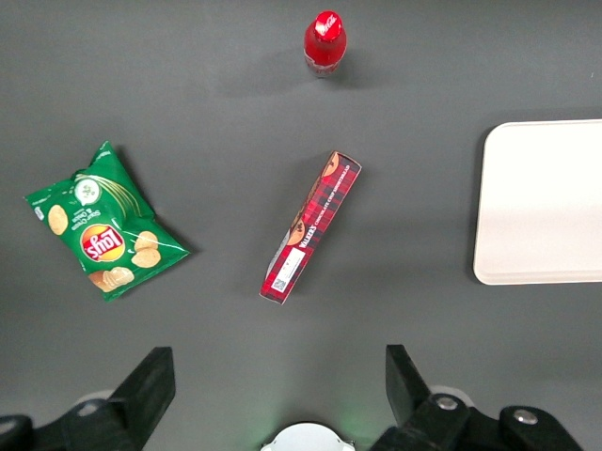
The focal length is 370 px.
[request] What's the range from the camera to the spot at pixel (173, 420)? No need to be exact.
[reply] 28 inches.
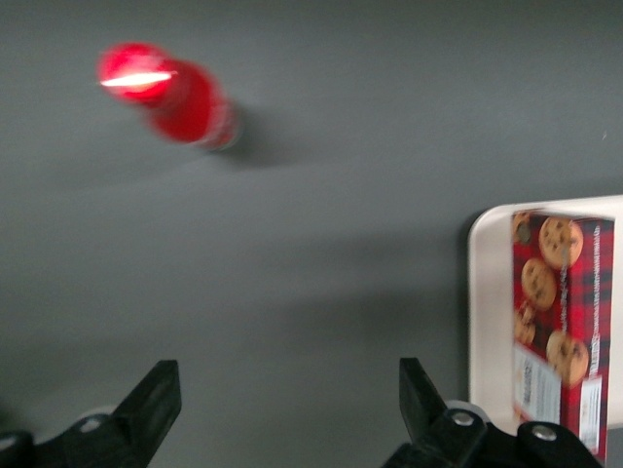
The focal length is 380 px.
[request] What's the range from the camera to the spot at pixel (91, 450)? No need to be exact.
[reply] 4 inches.
